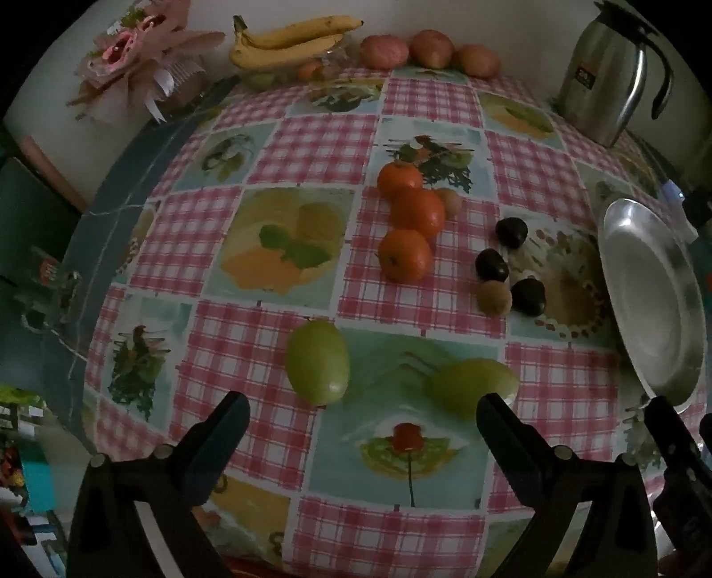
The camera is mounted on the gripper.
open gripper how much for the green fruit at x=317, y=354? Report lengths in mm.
37 millimeters
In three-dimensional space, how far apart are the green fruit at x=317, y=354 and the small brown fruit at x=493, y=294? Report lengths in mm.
120 millimeters
